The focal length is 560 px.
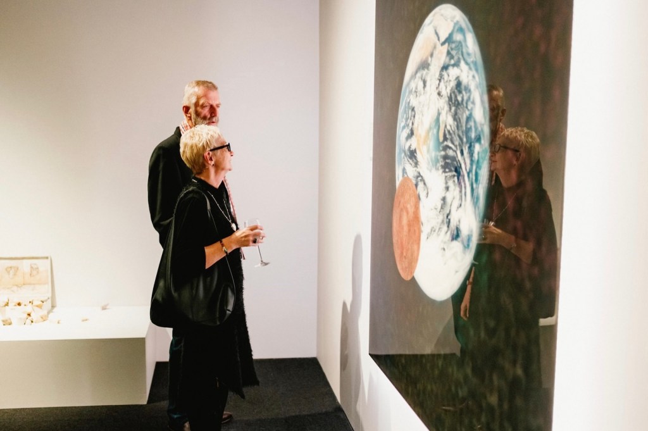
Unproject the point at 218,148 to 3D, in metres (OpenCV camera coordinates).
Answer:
(-0.43, -0.27, 2.30)

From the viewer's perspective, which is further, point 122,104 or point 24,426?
point 122,104

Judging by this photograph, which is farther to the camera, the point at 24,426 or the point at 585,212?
the point at 24,426

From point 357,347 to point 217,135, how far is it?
124cm

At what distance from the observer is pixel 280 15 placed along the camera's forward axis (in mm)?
3797

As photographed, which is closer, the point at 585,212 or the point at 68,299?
the point at 585,212

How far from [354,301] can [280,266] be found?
1249mm

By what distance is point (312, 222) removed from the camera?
3.96m

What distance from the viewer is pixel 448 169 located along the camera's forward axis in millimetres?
1537

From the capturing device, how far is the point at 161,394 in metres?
3.35

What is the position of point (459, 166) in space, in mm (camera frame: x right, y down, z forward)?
(351, -126, 1457)

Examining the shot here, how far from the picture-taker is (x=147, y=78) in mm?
3693

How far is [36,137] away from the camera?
11.9 feet

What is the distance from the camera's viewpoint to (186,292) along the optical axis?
7.32 ft

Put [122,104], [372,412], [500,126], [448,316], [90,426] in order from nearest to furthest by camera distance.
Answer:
[500,126]
[448,316]
[372,412]
[90,426]
[122,104]

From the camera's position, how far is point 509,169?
1.18m

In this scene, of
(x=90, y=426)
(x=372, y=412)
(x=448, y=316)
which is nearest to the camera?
(x=448, y=316)

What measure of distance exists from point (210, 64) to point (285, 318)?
1.81 meters

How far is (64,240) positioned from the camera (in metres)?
3.72

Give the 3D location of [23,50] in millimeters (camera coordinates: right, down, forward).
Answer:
(-1897, -1040, 3564)

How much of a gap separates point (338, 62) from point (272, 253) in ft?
4.67

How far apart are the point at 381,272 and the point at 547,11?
1305 mm

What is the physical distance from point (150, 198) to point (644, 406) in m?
2.39
